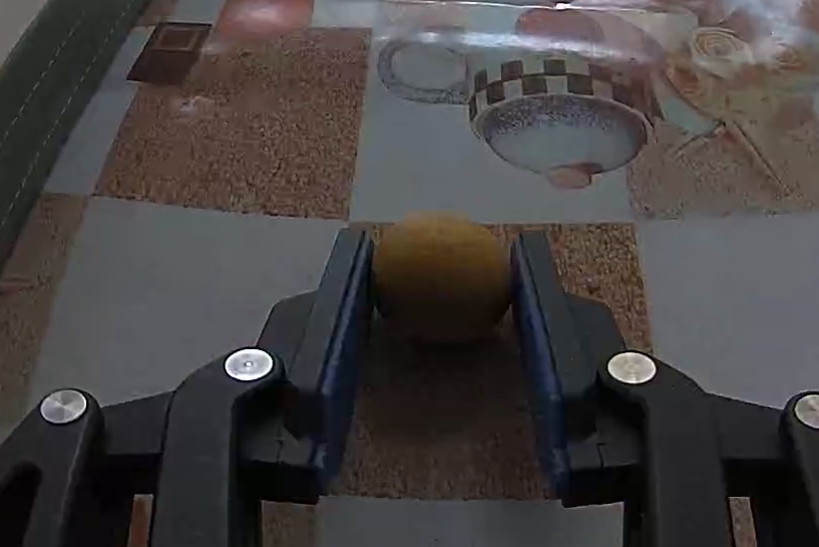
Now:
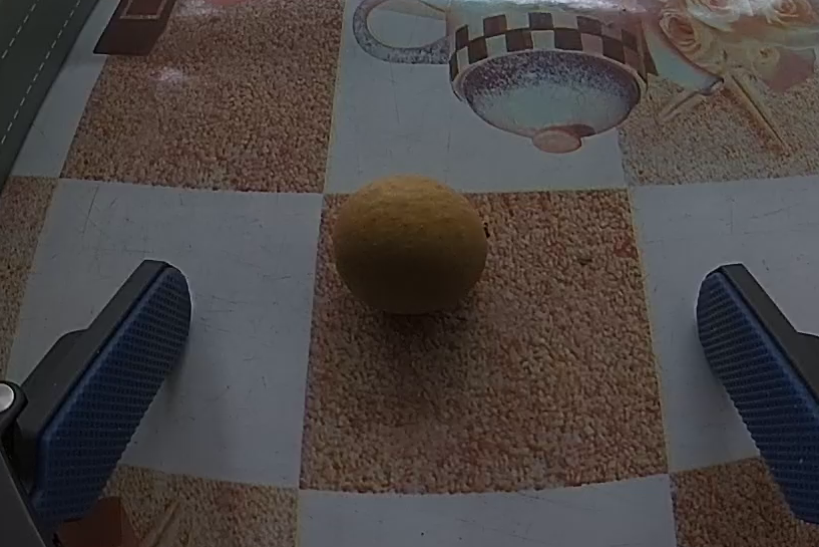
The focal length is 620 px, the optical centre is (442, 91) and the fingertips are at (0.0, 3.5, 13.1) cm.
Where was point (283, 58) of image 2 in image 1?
[310, 94]
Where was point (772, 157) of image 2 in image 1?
[770, 195]
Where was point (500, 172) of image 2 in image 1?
[515, 205]
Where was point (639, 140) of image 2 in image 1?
[645, 178]
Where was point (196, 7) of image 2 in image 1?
[228, 42]
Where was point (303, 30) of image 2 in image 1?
[330, 69]
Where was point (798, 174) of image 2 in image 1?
[795, 211]
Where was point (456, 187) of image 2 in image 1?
[476, 220]
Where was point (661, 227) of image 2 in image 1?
[664, 258]
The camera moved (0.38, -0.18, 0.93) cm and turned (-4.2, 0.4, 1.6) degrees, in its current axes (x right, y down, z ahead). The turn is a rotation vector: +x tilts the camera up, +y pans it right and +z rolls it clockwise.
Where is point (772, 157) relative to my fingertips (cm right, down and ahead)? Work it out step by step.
In image 1: (770, 195)
Lens distortion: too large to triangulate
Depth ≈ 13.4 cm
Right of the camera ≈ 8.0 cm
Down from the camera ≈ 1.6 cm
From the fingertips = (right, down, depth) − fingertips = (8.0, 1.6, 13.4) − (0.0, 3.5, 13.1) = (8.0, -1.9, 0.3) cm
Between the fingers? no
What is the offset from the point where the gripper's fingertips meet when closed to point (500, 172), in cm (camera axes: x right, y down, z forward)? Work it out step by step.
In image 1: (515, 205)
Lens distortion: too large to triangulate
Depth ≈ 13.2 cm
Right of the camera = (x − centre x) × depth ÷ focal length = (500 − 442) × 13.2 ÷ 620 = 1.2 cm
Down from the camera = (y − centre y) × depth ÷ focal length = (172 − 91) × 13.2 ÷ 620 = 1.7 cm
From the fingertips = (right, down, depth) − fingertips = (1.2, 1.7, 13.2) − (0.0, 3.5, 13.1) = (1.2, -1.8, 0.1) cm
Between the fingers? maybe
